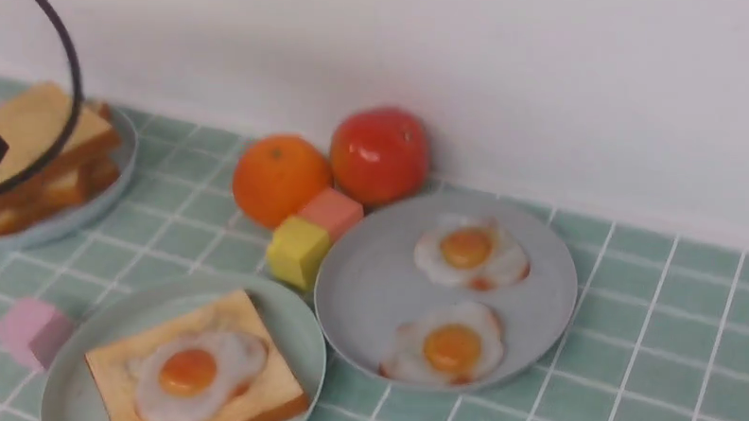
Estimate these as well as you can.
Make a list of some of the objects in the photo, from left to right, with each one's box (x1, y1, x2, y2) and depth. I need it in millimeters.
1. orange fruit: [232, 134, 333, 229], 654 mm
2. yellow cube: [267, 216, 332, 291], 628 mm
3. pink cube: [298, 188, 363, 243], 654 mm
4. gray plate: [314, 192, 578, 392], 643 mm
5. red tomato: [330, 107, 429, 207], 648 mm
6. fried egg: [379, 301, 505, 386], 588 mm
7. fried egg: [414, 215, 530, 291], 648 mm

